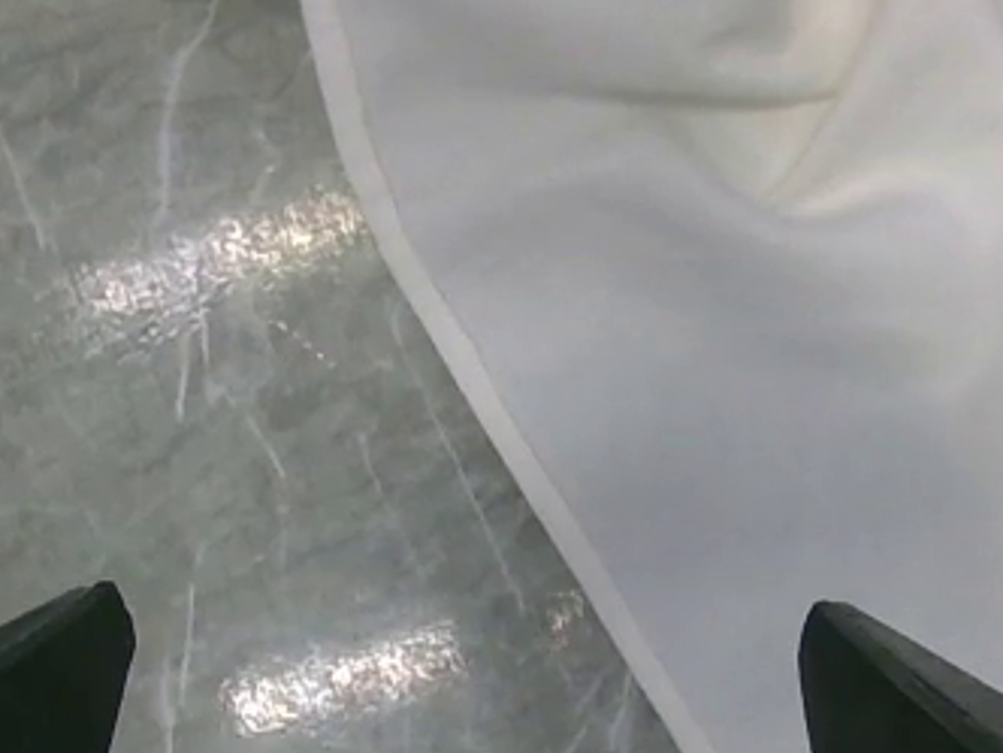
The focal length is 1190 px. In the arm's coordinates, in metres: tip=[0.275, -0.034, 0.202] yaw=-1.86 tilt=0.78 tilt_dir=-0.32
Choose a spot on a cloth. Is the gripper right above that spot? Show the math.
Cloth: at (723, 46)
Spot straight below the gripper: (470, 473)
Error right in the picture ≈ 0.067 m
Error up in the picture ≈ 0.116 m
Picture right, in the arm's axes = (cos(yaw), sin(yaw)) = (cos(-1.86), sin(-1.86)) = (-0.285, -0.958)
Picture up, in the arm's axes = (-sin(yaw), cos(yaw)) = (0.958, -0.285)
Move = error right × picture right + error up × picture up = 0.067 × (-0.285, -0.958) + 0.116 × (0.958, -0.285) = (0.092, -0.097) m
New position = tip + move = (0.275, -0.034) + (0.092, -0.097) = (0.367, -0.131) m
Length of the move = √(0.092² + (-0.097)²) = 0.134 m
Lined up (within 0.02 m)? 0.134 ≥ 0.02, so no
